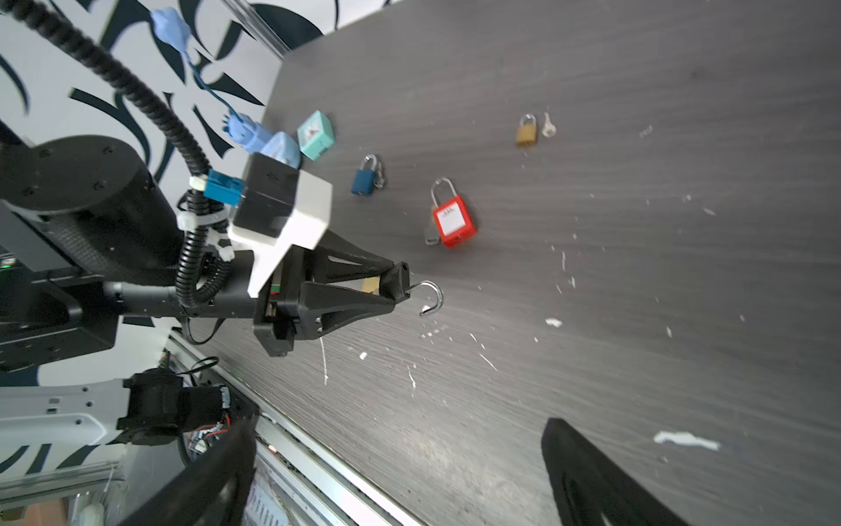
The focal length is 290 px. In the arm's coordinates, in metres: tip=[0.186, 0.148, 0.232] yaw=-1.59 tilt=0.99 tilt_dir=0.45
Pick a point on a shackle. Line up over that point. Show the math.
Shackle: at (429, 298)
Going straight down, the gripper lands at: (539, 404)
Error right in the image: about -0.105 m
Error up in the image: about 0.107 m
Image right, in the arm's axes = (cos(yaw), sin(yaw)) = (cos(-1.59), sin(-1.59)) = (-0.019, -1.000)
Image up, in the arm's axes = (-sin(yaw), cos(yaw)) = (1.000, -0.019)
Move = error right * image right + error up * image up = -0.105 * (-0.019, -1.000) + 0.107 * (1.000, -0.019) = (0.109, 0.103) m
New position = tip + move = (0.186, 0.148) + (0.109, 0.103) = (0.295, 0.251) m
Length of the move = sqrt(0.109^2 + 0.103^2) = 0.150 m
Lined up before the move (within 0.02 m)? 0.150 >= 0.02, so no
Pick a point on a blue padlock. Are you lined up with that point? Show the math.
Blue padlock: at (364, 178)
Going straight down, the gripper lands at: (539, 404)
Error right in the image: about -0.201 m
Error up in the image: about 0.297 m
Image right, in the arm's axes = (cos(yaw), sin(yaw)) = (cos(-1.59), sin(-1.59)) = (-0.019, -1.000)
Image up, in the arm's axes = (-sin(yaw), cos(yaw)) = (1.000, -0.019)
Move = error right * image right + error up * image up = -0.201 * (-0.019, -1.000) + 0.297 * (1.000, -0.019) = (0.301, 0.195) m
New position = tip + move = (0.186, 0.148) + (0.301, 0.195) = (0.487, 0.343) m
Length of the move = sqrt(0.301^2 + 0.195^2) = 0.359 m
Lined up (within 0.02 m)? 0.359 >= 0.02, so no
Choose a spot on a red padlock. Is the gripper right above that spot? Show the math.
Red padlock: at (452, 220)
Going straight down, the gripper lands at: (539, 404)
Error right in the image: about -0.060 m
Error up in the image: about 0.183 m
Image right, in the arm's axes = (cos(yaw), sin(yaw)) = (cos(-1.59), sin(-1.59)) = (-0.019, -1.000)
Image up, in the arm's axes = (-sin(yaw), cos(yaw)) = (1.000, -0.019)
Move = error right * image right + error up * image up = -0.060 * (-0.019, -1.000) + 0.183 * (1.000, -0.019) = (0.184, 0.057) m
New position = tip + move = (0.186, 0.148) + (0.184, 0.057) = (0.370, 0.205) m
Length of the move = sqrt(0.184^2 + 0.057^2) = 0.193 m
Lined up (within 0.02 m)? 0.193 >= 0.02, so no
